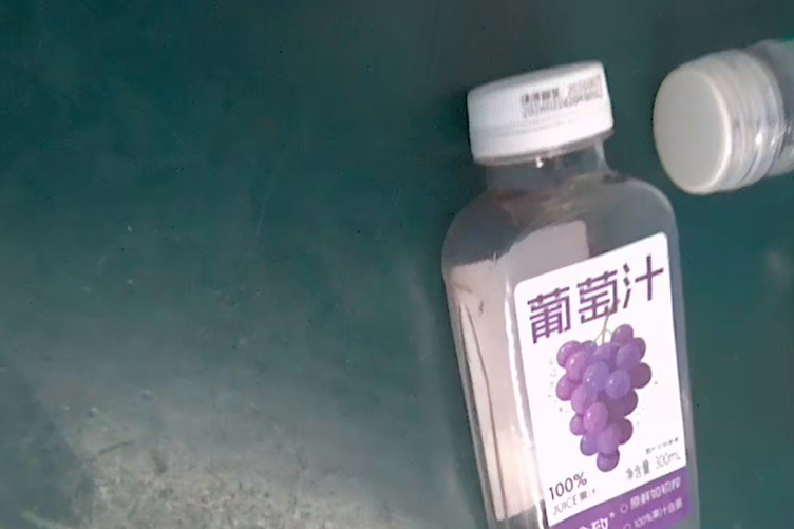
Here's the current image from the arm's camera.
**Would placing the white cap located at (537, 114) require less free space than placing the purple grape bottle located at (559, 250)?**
yes

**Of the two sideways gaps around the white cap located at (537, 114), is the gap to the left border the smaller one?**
no

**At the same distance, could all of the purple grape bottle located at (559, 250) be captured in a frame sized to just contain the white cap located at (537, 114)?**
no

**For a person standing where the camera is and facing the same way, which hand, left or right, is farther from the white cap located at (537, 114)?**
left

